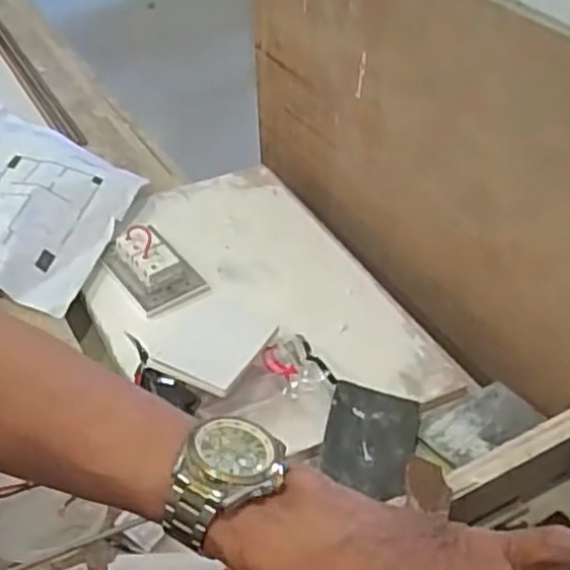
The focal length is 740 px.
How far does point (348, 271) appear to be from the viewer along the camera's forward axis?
2.828 ft

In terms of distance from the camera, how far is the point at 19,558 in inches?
22.21

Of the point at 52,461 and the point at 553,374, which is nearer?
the point at 52,461

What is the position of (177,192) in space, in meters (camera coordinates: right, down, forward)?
(-0.136, -0.115, 0.924)

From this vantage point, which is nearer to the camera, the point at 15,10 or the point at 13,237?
the point at 13,237

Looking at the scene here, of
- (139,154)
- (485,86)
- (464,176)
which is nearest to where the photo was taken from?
(485,86)

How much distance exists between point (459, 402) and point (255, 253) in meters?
0.278

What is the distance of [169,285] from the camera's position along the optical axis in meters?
0.781

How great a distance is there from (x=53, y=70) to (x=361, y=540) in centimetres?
116.7

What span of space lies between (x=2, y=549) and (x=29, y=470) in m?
0.279

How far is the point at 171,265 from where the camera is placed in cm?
78.5

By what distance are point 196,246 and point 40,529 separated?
0.370 m

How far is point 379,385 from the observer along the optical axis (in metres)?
0.722

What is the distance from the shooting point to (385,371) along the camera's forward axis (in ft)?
2.431

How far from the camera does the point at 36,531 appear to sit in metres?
0.586

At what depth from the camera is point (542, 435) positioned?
2.034 feet

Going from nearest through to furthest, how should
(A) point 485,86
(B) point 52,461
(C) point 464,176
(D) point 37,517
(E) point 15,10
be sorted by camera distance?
(B) point 52,461 → (D) point 37,517 → (A) point 485,86 → (C) point 464,176 → (E) point 15,10

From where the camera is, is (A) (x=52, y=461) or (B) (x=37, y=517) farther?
(B) (x=37, y=517)

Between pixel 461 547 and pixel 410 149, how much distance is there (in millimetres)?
568

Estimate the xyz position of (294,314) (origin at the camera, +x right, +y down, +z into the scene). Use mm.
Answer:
(7, 32, 773)

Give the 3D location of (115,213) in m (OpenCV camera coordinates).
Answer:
(-0.197, -0.082, 0.841)

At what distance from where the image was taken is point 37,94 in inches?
47.12

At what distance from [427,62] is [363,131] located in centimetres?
14.4
